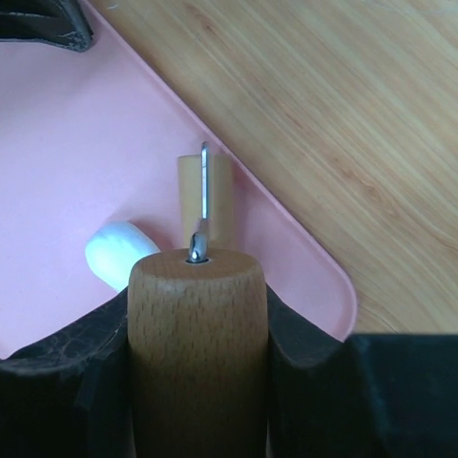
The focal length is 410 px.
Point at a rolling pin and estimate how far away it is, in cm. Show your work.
Position in the image: (197, 286)
Edge pixels: (128, 331), (267, 331)
Size in pixels = 267 - 128 = 139 px
Actual size: about 3.0 cm
Distance from the camera = focal length * actual size / size in pixels = 410 * 3.0 / 139 = 8.8 cm
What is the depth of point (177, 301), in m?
0.082
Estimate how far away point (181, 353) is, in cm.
8.3
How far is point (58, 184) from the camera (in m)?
0.270
